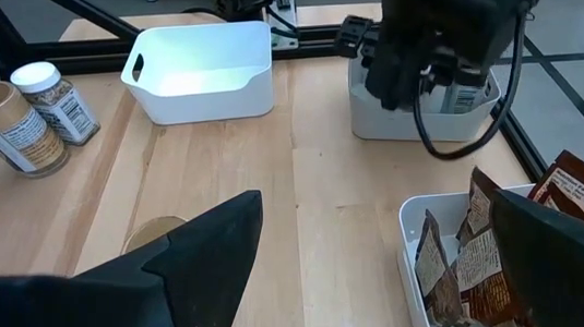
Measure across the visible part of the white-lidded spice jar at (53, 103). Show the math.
Actual size ≈ 4.9 cm
Edges: (41, 114), (73, 86)
Apparent size = √((73 - 41)² + (114 - 86)²) = 43 px
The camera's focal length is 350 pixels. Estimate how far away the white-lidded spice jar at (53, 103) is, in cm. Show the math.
Distance = focal length × actual size / apparent size = 350 × 4.9 / 43 = 39.9 cm
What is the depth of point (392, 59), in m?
0.351
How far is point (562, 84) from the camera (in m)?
1.941
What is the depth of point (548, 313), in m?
0.080
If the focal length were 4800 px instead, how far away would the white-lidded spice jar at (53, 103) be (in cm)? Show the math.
Distance = focal length × actual size / apparent size = 4800 × 4.9 / 43 = 547.0 cm
